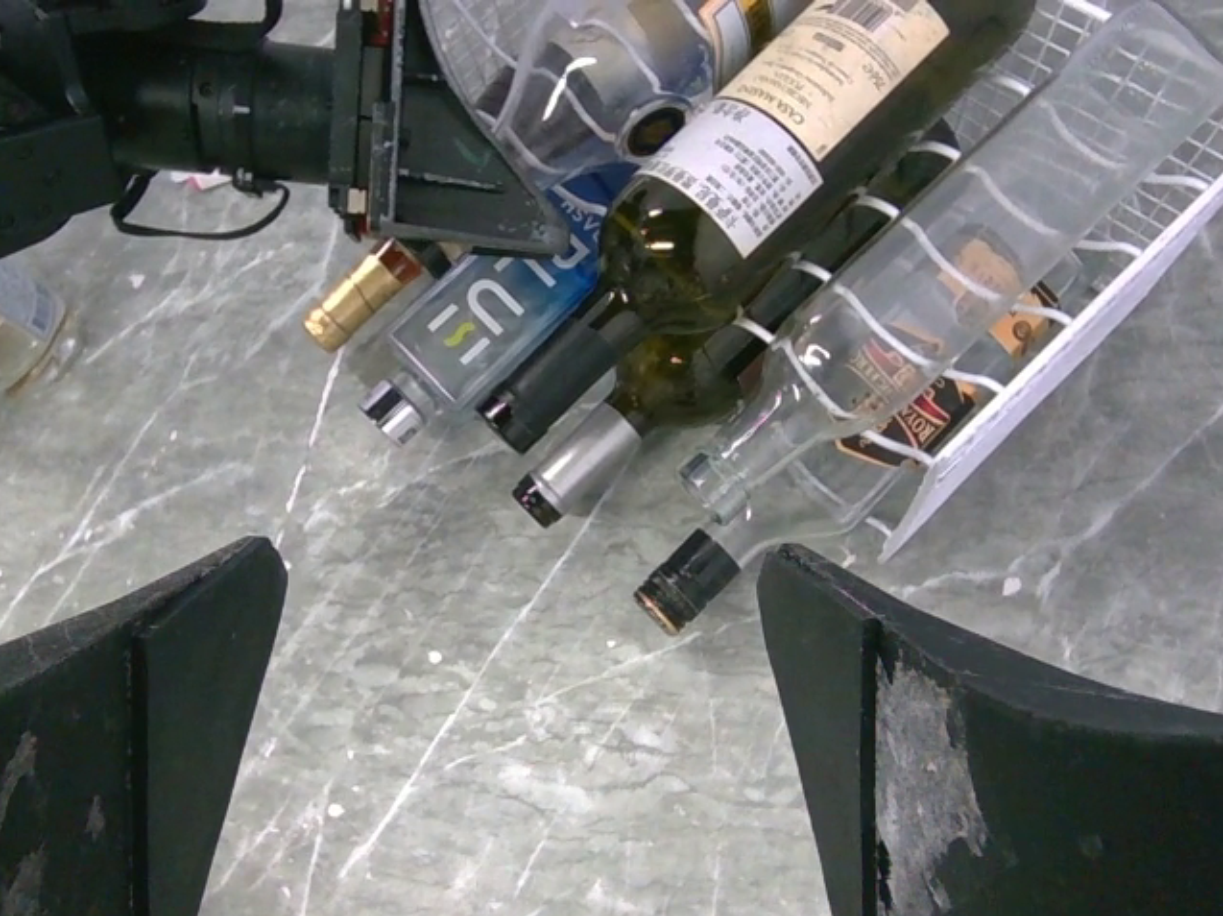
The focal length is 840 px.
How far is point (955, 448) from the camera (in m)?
0.298
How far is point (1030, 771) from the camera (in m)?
0.066
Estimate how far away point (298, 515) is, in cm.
50.6
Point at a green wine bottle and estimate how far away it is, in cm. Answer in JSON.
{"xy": [872, 62], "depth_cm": 32.3}
